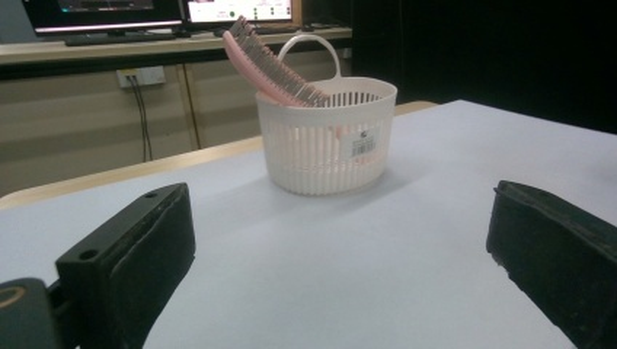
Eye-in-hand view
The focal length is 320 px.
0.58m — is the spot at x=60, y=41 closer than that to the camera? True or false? false
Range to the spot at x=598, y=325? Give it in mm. Measured from the camera, the spot at x=598, y=325 is 62mm away.
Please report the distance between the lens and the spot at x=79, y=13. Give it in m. Looking through the camera, the spot at x=79, y=13 is about 1.40m away.
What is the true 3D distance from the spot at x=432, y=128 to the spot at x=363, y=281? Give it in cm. The spot at x=363, y=281 lies at a distance from the spot at x=432, y=128 of about 37cm.
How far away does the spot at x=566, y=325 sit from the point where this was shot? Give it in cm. The spot at x=566, y=325 lies at roughly 7cm from the camera.
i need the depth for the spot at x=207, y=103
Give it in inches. The estimated depth of the spot at x=207, y=103 from the camera is 59in.
